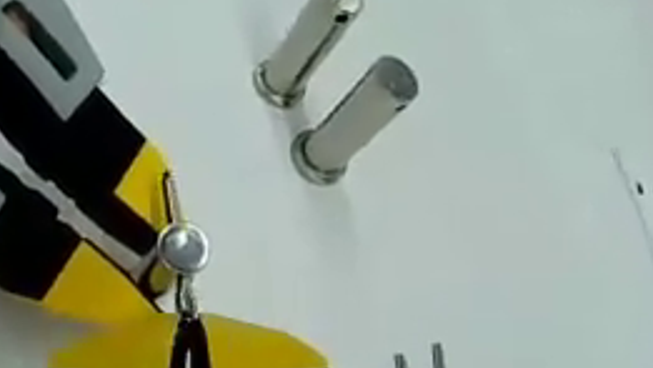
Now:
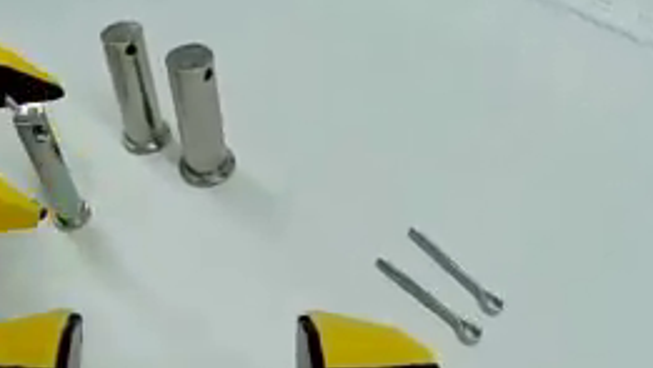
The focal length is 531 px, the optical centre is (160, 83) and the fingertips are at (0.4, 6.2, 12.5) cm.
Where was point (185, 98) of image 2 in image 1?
[357, 102]
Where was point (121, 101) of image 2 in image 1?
[288, 40]
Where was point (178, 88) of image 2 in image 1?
[361, 91]
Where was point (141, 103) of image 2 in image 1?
[305, 58]
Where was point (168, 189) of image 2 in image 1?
[276, 155]
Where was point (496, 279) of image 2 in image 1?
out of view
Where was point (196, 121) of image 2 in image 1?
[346, 125]
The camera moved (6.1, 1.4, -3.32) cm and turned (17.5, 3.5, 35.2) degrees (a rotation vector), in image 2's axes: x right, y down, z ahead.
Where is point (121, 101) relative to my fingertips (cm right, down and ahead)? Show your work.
Same point in image 1: (288, 40)
Lens distortion: small
Without the rotation = (288, 40) rotated by (-17.5, -3.5, -35.2) degrees = (257, 137)
Disparity in x = 257 − 121 = 136 px
Pixels from centre = 257 − 160 = 97 px
Depth = (focal length × move right − pixels from centre × move ahead) / disparity = (531 × 6.1 − 97 × (-3.32)) / 136 = (3239.1 − (-322.04)) / 136 = 3561.14 / 136 = 26.2 cm
Right of the camera = (x − centre x) × depth / focal length = (121 − 160) × 26.2 / 531 = -1.9 cm
Down from the camera = (y − centre y) × depth / focal length = (101 − 83) × 26.2 / 531 = 0.9 cm
Offset = (right, down, depth) − fingertips = (-1.9, 0.9, 26.2) − (0.4, 6.2, 12.5) = (-2.3, -5.3, 13.7) cm
Between the fingers? no
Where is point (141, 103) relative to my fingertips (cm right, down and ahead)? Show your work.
Same point in image 1: (305, 58)
Lens distortion: small
Without the rotation = (305, 58) rotated by (-17.5, -3.5, -35.2) degrees = (281, 142)
Disparity in x = 281 − 141 = 140 px
Pixels from centre = 281 − 160 = 121 px
Depth = (focal length × move right − pixels from centre × move ahead) / disparity = (531 × 6.1 − 121 × (-3.32)) / 140 = (3239.1 − (-401.72)) / 140 = 3640.82 / 140 = 26.0 cm
Right of the camera = (x − centre x) × depth / focal length = (141 − 160) × 26.0 / 531 = -0.9 cm
Down from the camera = (y − centre y) × depth / focal length = (103 − 83) × 26.0 / 531 = 1.0 cm
Offset = (right, down, depth) − fingertips = (-0.9, 1.0, 26.0) − (0.4, 6.2, 12.5) = (-1.3, -5.2, 13.5) cm
Between the fingers? no
